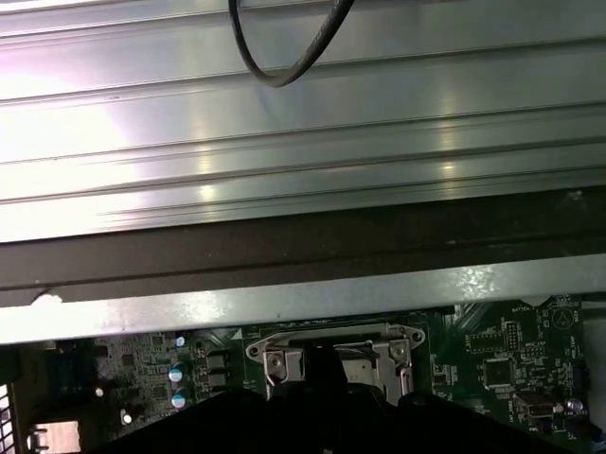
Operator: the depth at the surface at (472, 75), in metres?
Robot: 0.235 metres
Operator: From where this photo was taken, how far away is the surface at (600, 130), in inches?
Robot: 9.4 inches
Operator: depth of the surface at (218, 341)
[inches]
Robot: 8.6 inches
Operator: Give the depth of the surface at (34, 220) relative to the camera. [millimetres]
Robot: 247 millimetres
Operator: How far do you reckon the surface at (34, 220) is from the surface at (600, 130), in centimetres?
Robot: 37.5 centimetres
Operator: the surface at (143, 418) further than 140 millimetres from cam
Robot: Yes
